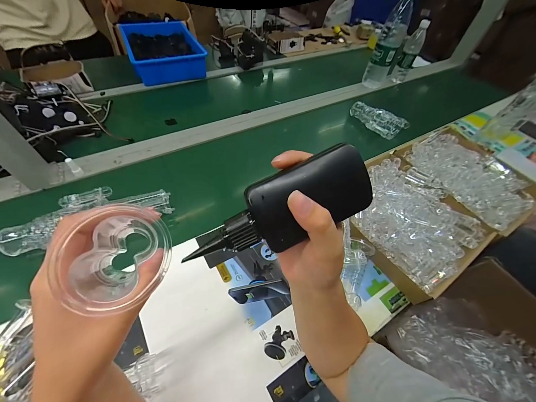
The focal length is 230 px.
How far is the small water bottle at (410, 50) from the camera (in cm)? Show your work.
Edges: (427, 18), (394, 83)
True span ≈ 32.6 cm
Span in pixels = √((427 - 394)² + (83 - 18)²) = 73 px
Depth = focal length · true span / span in pixels = 230 · 32.6 / 73 = 102.7 cm
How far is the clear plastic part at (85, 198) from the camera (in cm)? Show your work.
Edges: (58, 202), (112, 192)
True span ≈ 11.7 cm
Span in pixels = √((112 - 58)² + (202 - 192)²) = 55 px
Depth = focal length · true span / span in pixels = 230 · 11.7 / 55 = 48.9 cm
